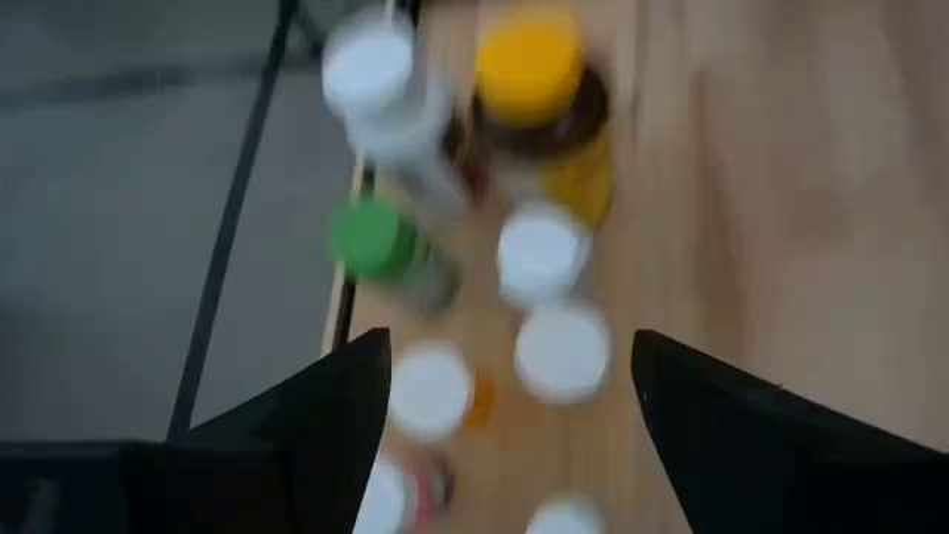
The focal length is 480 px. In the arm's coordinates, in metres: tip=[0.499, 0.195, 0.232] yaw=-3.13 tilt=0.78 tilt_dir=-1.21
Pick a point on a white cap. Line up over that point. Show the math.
White cap: pixel (561, 353)
Going straight down, the gripper lands at: (602, 419)
Error right in the picture ≈ -0.010 m
Error up in the picture ≈ 0.024 m
Picture right, in the arm's axes = (cos(yaw), sin(yaw)) = (cos(-3.13), sin(-3.13)) = (-1.000, -0.012)
Picture up, in the arm's axes = (-sin(yaw), cos(yaw)) = (0.012, -1.000)
Move = error right × picture right + error up × picture up = -0.010 × (-1.000, -0.012) + 0.024 × (0.012, -1.000) = (0.010, -0.024) m
Target = tip + move = (0.499, 0.195) + (0.010, -0.024) = (0.509, 0.171) m
Length of the move = √(0.010² + (-0.024)²) = 0.026 m
Lined up before moving (within 0.02 m)? 0.026 ≥ 0.02, so no
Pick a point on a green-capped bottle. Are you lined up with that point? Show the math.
Green-capped bottle: pixel (387, 254)
Going straight down, the gripper lands at: (602, 419)
Error right in the picture ≈ -0.089 m
Error up in the picture ≈ 0.074 m
Picture right, in the arm's axes = (cos(yaw), sin(yaw)) = (cos(-3.13), sin(-3.13)) = (-1.000, -0.012)
Picture up, in the arm's axes = (-sin(yaw), cos(yaw)) = (0.012, -1.000)
Move = error right × picture right + error up × picture up = -0.089 × (-1.000, -0.012) + 0.074 × (0.012, -1.000) = (0.090, -0.073) m
Target = tip + move = (0.499, 0.195) + (0.090, -0.073) = (0.589, 0.122) m
Length of the move = √(0.090² + (-0.073)²) = 0.116 m
Lined up (within 0.02 m)? 0.116 ≥ 0.02, so no
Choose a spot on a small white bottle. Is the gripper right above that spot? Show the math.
Small white bottle: pixel (390, 97)
Going straight down, the gripper lands at: (602, 419)
Error right in the picture ≈ -0.075 m
Error up in the picture ≈ 0.145 m
Picture right, in the arm's axes = (cos(yaw), sin(yaw)) = (cos(-3.13), sin(-3.13)) = (-1.000, -0.012)
Picture up, in the arm's axes = (-sin(yaw), cos(yaw)) = (0.012, -1.000)
Move = error right × picture right + error up × picture up = -0.075 × (-1.000, -0.012) + 0.145 × (0.012, -1.000) = (0.077, -0.144) m
Target = tip + move = (0.499, 0.195) + (0.077, -0.144) = (0.576, 0.051) m
Length of the move = √(0.077² + (-0.144)²) = 0.163 m
Lined up (within 0.02 m)? 0.163 ≥ 0.02, so no
